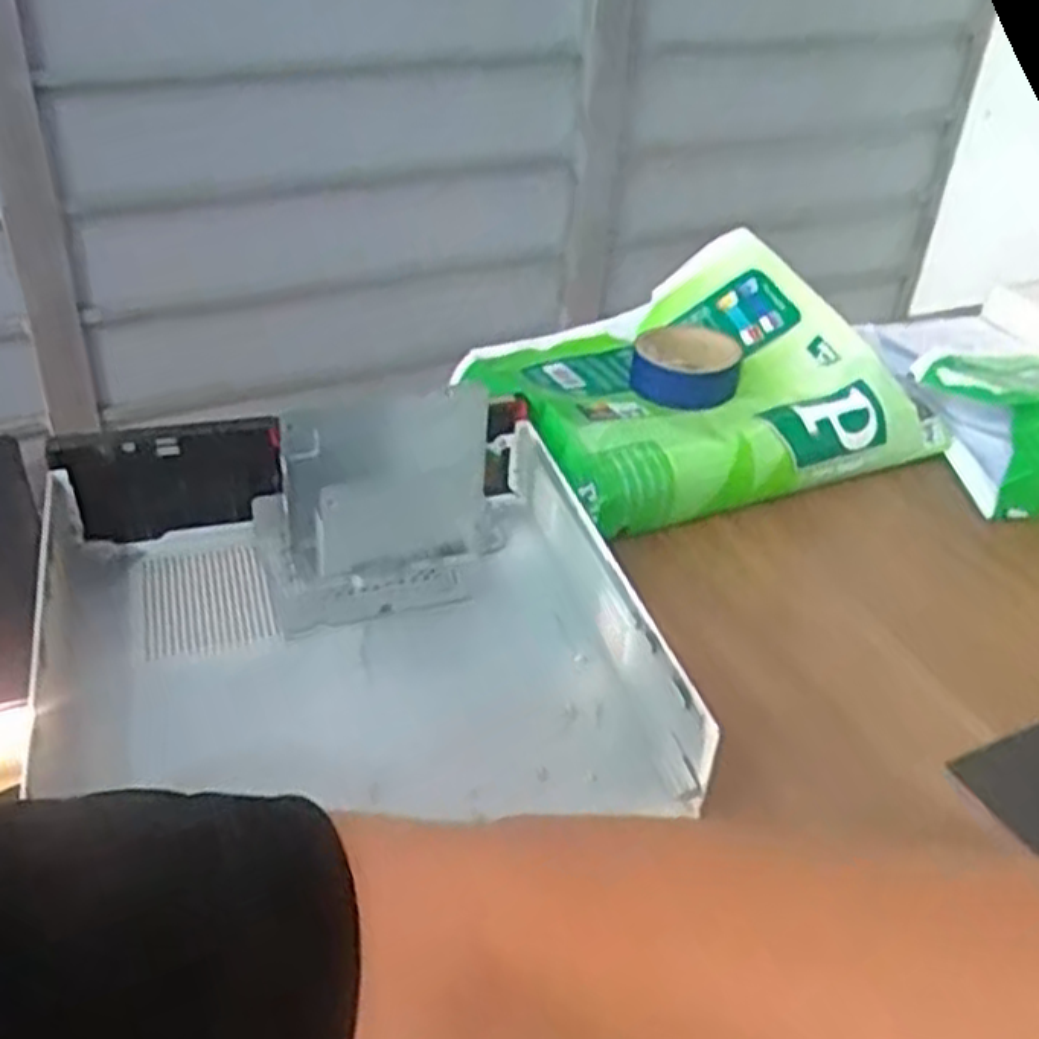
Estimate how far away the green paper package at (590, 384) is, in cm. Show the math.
Edges: (452, 375), (947, 444)
Physical size ≈ 41.1 cm
Size in the image = √((947 - 452)² + (444 - 375)²) = 500 px
Focal length ≈ 1050 px
Distance = focal length · physical size / size in the image = 1050 · 41.1 / 500 = 86.3 cm
